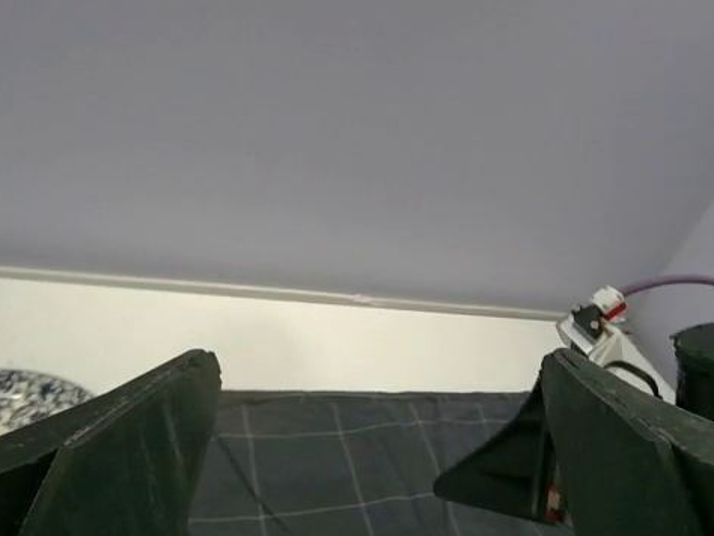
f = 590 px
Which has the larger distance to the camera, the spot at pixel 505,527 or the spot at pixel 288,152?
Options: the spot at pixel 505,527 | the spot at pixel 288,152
the spot at pixel 288,152
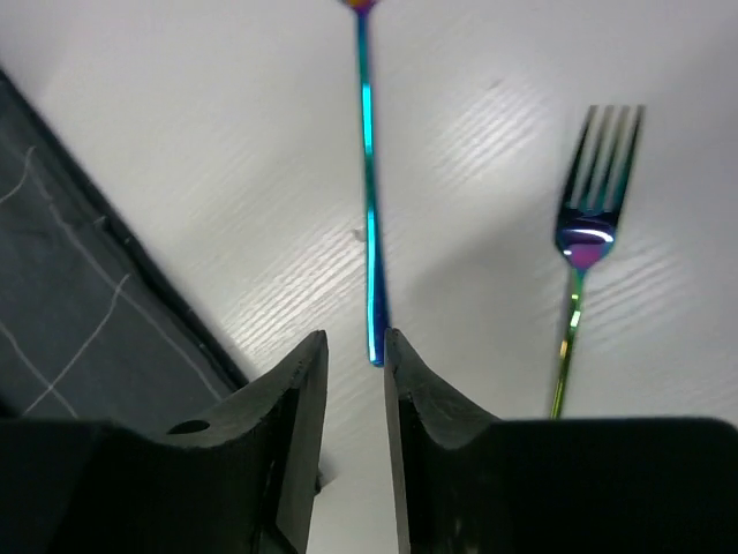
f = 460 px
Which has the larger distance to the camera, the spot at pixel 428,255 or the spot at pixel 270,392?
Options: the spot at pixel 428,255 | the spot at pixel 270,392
the spot at pixel 428,255
